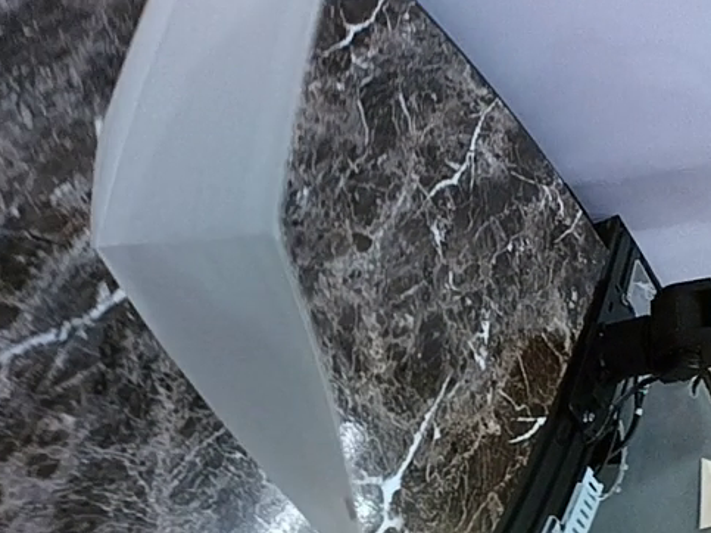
how far away is pixel (658, 364) from the camera in this shot -> about 16.5 inches
How far are pixel (542, 196) and pixel (99, 505) from each other? -> about 19.8 inches
Determine whether pixel (599, 87) or pixel (514, 359) is closer to the camera. -> pixel (514, 359)
Compare the depth of pixel (99, 505) and pixel (473, 212). Which is farther? -> pixel (473, 212)
What's the camera depth reading for pixel (542, 196)? -> about 20.9 inches
Along the viewing direction, how far away is pixel (483, 119)? -> about 20.1 inches
